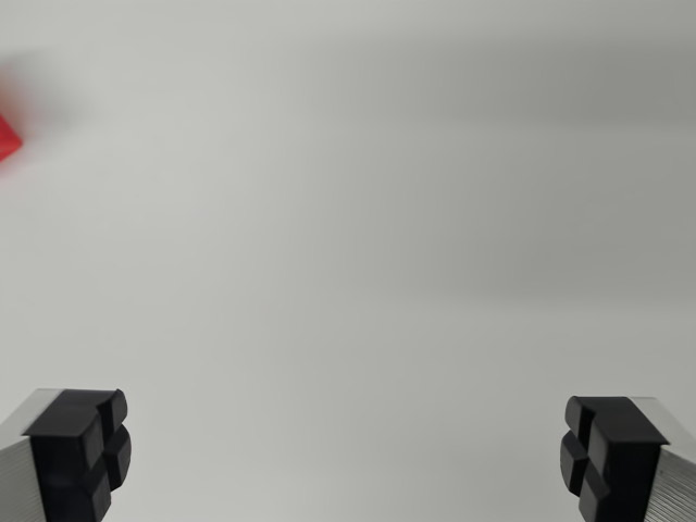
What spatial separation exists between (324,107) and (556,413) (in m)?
0.307

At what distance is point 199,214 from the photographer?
15.93 inches

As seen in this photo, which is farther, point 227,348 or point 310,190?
point 227,348

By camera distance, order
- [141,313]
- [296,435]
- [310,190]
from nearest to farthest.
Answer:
[310,190]
[141,313]
[296,435]

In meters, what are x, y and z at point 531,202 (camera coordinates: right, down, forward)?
(0.127, -0.044, 0.401)

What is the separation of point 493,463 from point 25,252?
40.9 centimetres

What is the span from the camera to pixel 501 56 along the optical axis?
1.217 ft

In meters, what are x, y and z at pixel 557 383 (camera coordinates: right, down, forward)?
(0.163, 0.098, 0.448)

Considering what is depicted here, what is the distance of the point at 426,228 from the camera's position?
40.7 centimetres

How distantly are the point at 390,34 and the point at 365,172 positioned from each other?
0.092m

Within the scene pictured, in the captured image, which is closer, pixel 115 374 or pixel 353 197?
pixel 353 197

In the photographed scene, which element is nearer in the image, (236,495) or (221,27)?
(221,27)

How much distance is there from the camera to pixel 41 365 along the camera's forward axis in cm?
44.4

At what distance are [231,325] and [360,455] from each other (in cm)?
15.7

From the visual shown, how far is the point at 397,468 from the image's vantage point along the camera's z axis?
1.547 feet

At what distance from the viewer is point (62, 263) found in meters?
0.417

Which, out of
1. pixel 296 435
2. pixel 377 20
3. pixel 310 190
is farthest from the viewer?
pixel 296 435

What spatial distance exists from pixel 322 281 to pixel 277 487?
19.4 centimetres

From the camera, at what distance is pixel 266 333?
43.3 cm

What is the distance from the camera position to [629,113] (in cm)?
38.2

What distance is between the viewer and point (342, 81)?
376mm

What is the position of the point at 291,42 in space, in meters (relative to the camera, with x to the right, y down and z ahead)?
(-0.043, -0.146, 0.369)

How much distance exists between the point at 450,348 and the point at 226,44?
0.907ft
